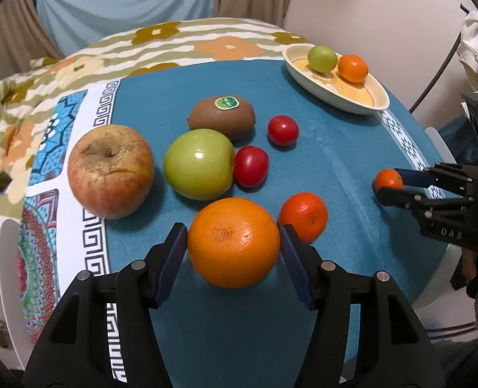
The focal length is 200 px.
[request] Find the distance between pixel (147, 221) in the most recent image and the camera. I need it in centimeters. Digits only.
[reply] 14.6
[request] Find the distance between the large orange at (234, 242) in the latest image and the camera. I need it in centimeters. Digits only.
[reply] 10.2
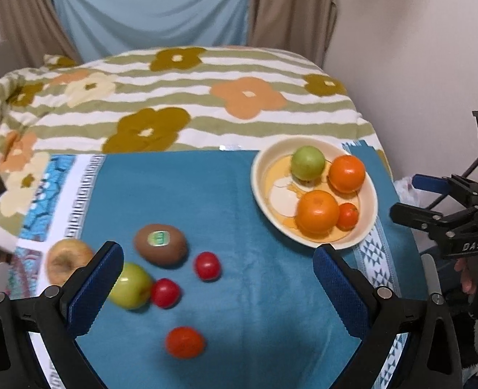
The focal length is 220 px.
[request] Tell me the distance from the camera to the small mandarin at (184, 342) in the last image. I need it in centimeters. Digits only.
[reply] 18.0
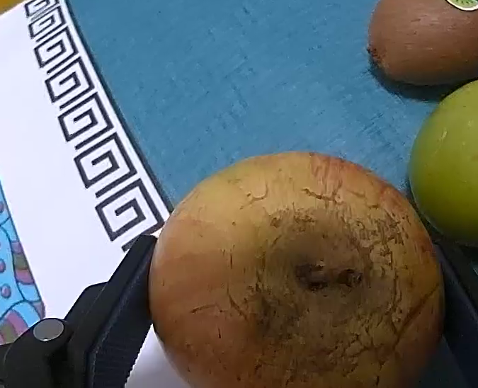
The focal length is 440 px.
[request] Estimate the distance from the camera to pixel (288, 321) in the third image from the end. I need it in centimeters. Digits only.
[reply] 12.2
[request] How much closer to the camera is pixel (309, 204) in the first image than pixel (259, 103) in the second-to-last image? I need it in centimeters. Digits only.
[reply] 63.8
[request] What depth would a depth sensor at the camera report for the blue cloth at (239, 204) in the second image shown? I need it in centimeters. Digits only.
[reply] 31.3
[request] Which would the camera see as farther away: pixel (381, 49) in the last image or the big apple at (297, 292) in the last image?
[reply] pixel (381, 49) in the last image
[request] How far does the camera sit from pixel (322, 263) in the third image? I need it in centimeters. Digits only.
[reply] 8.5
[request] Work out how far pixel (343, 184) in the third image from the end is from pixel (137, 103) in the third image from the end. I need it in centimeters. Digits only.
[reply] 26.0
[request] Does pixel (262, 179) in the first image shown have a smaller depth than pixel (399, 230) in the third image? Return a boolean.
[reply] false
